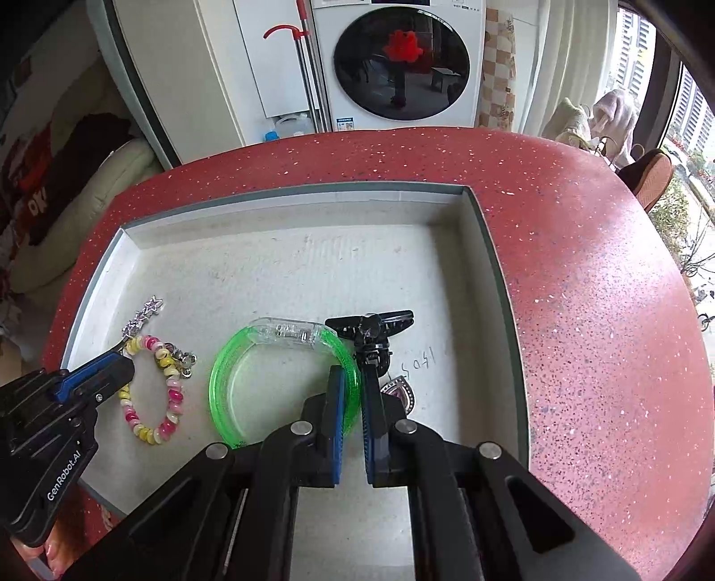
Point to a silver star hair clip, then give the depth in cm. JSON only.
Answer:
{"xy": [142, 315], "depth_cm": 16.3}

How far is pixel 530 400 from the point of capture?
119mm

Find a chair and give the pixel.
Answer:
(653,174)

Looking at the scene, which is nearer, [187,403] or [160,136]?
[187,403]

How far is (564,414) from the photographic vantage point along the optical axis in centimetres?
11.1

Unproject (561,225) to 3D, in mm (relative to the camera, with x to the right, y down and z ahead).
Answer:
(178, -68, 174)

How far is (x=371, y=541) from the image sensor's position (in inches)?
3.67

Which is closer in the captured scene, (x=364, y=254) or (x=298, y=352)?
(x=298, y=352)

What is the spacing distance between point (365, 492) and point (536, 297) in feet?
0.493

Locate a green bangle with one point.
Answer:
[223,379]

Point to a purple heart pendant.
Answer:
[400, 392]

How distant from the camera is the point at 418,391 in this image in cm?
12.6

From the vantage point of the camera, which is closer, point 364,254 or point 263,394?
point 263,394

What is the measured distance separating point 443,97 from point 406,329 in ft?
3.589

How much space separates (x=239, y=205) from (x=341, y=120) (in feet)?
3.284

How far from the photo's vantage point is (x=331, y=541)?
9.5cm

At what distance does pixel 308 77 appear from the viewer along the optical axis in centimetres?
61.9

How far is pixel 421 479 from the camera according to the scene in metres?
0.054

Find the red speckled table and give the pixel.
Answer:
[603,313]

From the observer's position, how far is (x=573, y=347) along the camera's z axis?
0.128 metres

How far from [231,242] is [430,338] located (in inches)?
6.10

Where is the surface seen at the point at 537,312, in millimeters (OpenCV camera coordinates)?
(116, 4, 142)

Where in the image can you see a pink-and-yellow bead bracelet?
(171,402)
